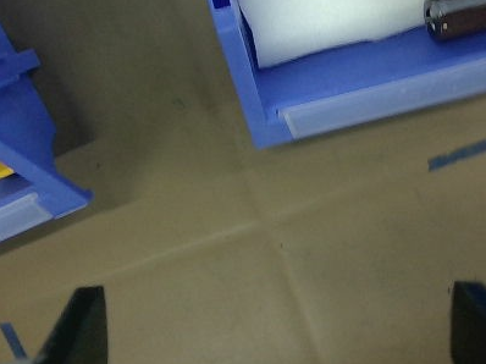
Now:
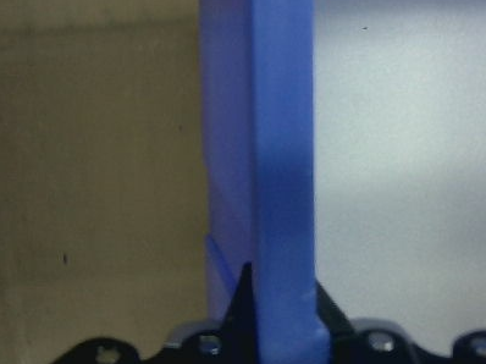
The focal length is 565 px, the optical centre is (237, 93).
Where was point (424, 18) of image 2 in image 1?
out of view
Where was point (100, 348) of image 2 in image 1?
on the gripper
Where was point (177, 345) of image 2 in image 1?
on the gripper
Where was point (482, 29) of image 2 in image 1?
out of view
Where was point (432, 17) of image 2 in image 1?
out of view
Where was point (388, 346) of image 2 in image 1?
on the gripper
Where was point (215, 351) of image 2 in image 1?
on the gripper
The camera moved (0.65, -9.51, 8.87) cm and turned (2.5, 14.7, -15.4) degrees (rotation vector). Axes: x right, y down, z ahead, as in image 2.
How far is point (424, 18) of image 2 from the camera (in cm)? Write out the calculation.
Match in image 1: out of view, so can't triangulate
Estimated depth: about 21.5 cm
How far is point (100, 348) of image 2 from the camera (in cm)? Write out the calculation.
Match in image 1: it moves with the camera, so can't triangulate
Estimated depth: about 11.1 cm
